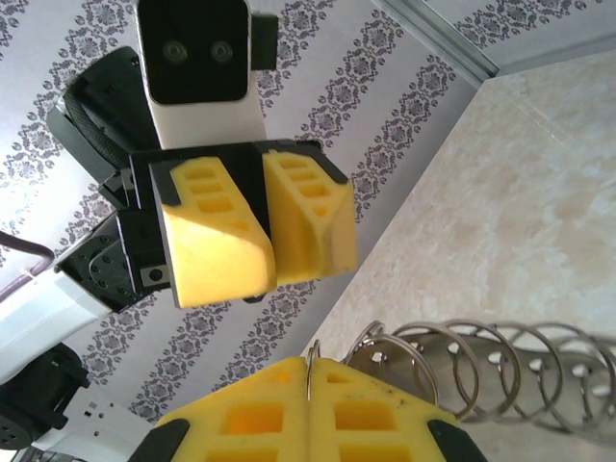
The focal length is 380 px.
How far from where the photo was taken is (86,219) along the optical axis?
69.6cm

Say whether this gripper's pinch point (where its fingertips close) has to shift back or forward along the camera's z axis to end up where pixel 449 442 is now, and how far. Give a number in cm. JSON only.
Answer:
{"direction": "back", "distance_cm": 3.6}

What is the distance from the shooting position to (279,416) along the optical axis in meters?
0.07

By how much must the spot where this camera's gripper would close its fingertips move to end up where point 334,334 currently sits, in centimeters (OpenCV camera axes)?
(4.7, 14.6, 59.9)

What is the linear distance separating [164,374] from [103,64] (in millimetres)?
735

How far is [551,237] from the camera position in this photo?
0.38 metres

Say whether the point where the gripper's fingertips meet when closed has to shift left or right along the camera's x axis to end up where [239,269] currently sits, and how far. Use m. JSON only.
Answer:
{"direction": "left", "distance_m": 0.020}

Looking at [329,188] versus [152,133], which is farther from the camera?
[152,133]

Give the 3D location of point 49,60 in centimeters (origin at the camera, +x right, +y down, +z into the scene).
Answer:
(-43.0, -29.1, 62.3)

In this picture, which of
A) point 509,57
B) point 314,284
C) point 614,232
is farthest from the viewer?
point 314,284

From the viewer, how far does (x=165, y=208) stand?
112mm

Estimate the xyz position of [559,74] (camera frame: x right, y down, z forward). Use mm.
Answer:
(342, -218, 509)

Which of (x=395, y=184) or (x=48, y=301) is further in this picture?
(x=395, y=184)

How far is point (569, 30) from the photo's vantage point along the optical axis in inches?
20.28

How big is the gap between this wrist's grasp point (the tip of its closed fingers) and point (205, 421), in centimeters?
3.5

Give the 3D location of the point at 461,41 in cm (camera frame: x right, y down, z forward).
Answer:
(28.1, -35.4, 68.7)

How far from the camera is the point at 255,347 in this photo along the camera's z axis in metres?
0.81

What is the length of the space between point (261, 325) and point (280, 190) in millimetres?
699

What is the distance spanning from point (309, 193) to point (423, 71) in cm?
69.5

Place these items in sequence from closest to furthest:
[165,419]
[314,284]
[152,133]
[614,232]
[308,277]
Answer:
1. [165,419]
2. [308,277]
3. [152,133]
4. [614,232]
5. [314,284]

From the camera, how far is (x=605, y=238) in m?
0.33

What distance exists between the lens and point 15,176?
658 millimetres

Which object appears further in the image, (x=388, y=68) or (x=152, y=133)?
(x=388, y=68)

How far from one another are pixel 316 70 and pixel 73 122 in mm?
553

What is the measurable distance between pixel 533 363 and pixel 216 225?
1.103 ft

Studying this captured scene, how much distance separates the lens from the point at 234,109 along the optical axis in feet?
0.56

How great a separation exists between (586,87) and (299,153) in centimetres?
46.8
